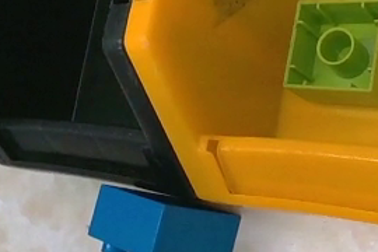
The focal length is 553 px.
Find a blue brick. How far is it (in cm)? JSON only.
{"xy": [165, 228], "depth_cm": 18.4}
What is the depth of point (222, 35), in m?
0.181
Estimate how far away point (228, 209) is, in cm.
22.3
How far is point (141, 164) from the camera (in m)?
0.203
